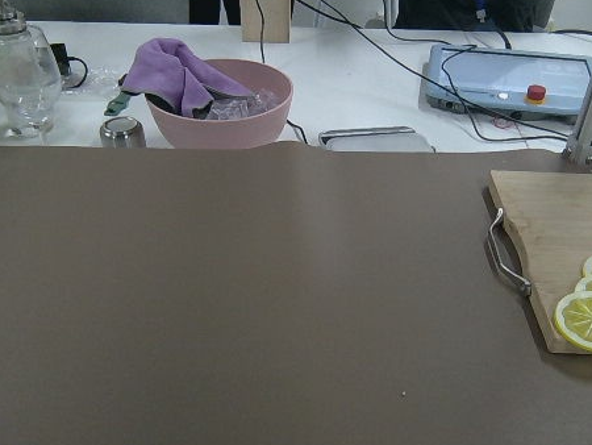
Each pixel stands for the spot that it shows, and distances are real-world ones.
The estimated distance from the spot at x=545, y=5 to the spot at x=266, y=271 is 45 in.
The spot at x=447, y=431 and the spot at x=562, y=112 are 28 in apart.
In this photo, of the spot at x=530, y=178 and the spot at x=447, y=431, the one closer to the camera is the spot at x=447, y=431.
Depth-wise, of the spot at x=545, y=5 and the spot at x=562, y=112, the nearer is the spot at x=562, y=112.
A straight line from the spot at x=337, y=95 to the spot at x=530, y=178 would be 20 in long.
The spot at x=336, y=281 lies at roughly 21 in from the camera.
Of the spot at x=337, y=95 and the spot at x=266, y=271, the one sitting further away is the spot at x=337, y=95.
